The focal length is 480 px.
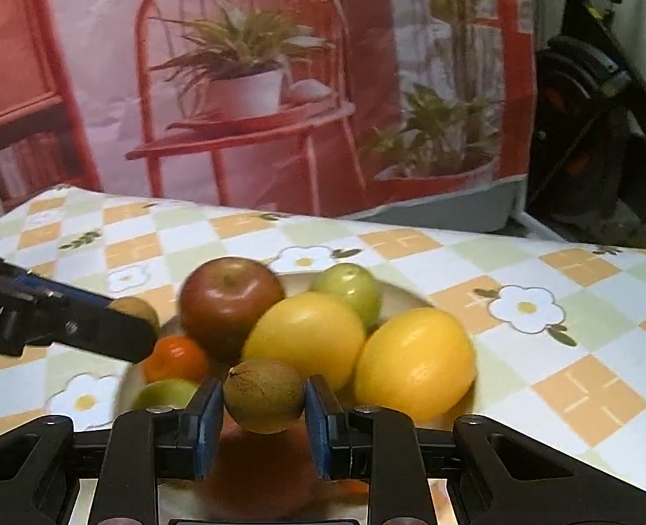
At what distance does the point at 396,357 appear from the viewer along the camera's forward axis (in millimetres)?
221

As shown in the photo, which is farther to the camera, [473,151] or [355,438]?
[473,151]

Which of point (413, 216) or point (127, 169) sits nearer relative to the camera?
point (127, 169)

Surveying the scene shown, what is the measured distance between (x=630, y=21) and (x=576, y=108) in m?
0.388

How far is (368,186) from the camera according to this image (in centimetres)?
107.4

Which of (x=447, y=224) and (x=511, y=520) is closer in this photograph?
(x=511, y=520)

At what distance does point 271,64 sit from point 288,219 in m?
0.522

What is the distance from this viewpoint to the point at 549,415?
237mm

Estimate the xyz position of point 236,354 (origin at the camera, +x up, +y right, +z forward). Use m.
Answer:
(-0.053, -0.049, 0.274)

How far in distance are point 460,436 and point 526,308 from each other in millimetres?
260

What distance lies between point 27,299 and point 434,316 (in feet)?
0.591

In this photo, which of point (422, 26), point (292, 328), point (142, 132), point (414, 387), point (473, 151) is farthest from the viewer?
point (473, 151)

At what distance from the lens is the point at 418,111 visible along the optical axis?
3.378 feet

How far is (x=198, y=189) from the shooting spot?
37.05 inches

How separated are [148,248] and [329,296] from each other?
0.839 ft

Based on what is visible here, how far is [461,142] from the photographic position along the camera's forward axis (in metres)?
1.100

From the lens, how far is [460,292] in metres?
0.346

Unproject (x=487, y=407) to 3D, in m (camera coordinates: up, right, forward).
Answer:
(-0.078, 0.092, 0.249)

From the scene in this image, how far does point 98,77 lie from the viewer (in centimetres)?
75.9

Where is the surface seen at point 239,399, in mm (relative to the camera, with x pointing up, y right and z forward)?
(-38, -23, 129)

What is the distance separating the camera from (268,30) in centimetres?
83.6

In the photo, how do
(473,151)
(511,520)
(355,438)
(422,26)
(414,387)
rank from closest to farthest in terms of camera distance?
(511,520)
(355,438)
(414,387)
(422,26)
(473,151)

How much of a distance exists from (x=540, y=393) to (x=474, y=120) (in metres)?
0.953
